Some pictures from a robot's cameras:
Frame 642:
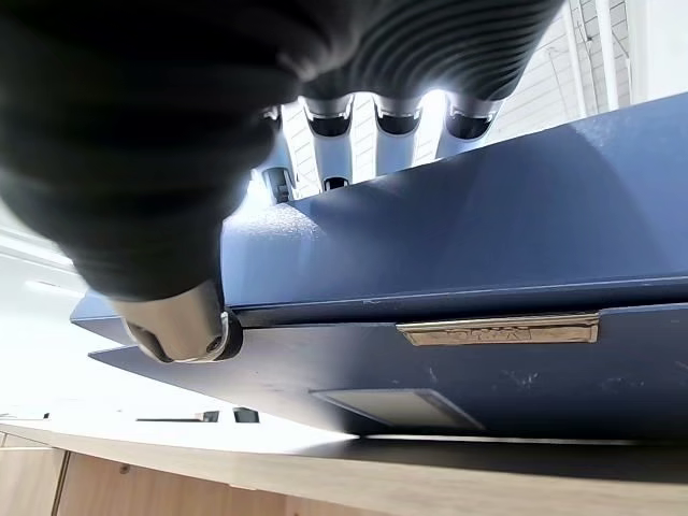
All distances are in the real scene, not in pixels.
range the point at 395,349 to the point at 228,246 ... 7 cm.
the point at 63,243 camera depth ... 6 cm.
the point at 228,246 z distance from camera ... 12 cm.
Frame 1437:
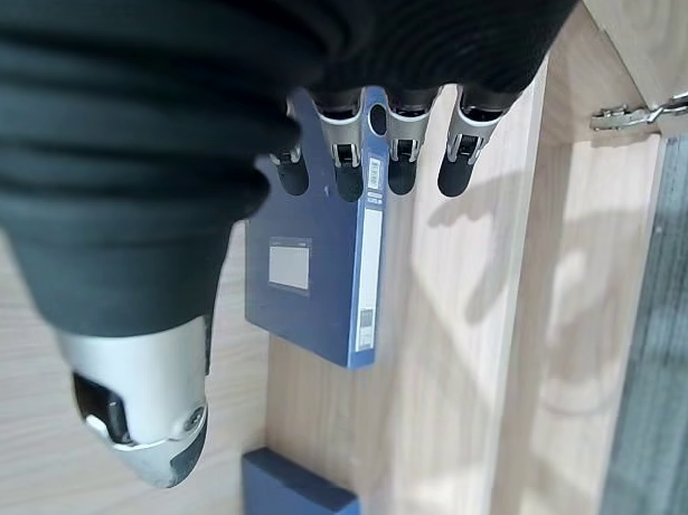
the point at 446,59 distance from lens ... 8 cm.
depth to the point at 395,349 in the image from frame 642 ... 11 cm.
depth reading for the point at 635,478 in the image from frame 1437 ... 56 cm.
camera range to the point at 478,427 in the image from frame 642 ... 15 cm.
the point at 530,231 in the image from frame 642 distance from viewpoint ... 8 cm.
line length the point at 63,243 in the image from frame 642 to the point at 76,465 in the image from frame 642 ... 55 cm.
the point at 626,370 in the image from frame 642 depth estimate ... 8 cm.
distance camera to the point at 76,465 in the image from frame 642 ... 45 cm.
